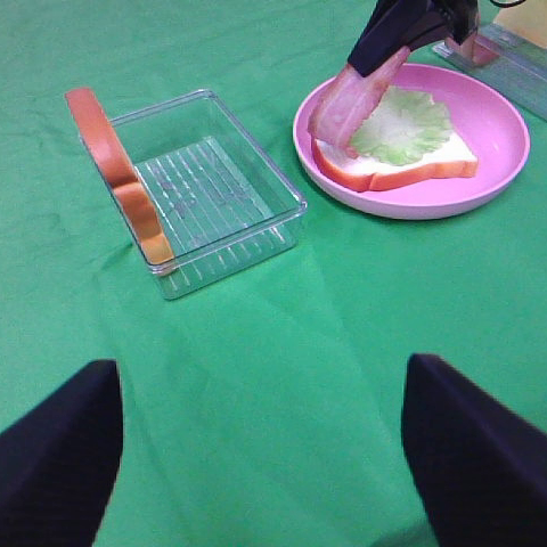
**left or right of the jaws: the bacon at (351,96)**
right

**How much reach is still needed along the approach axis to get level with the bacon at (351,96)?**
14.7 inches

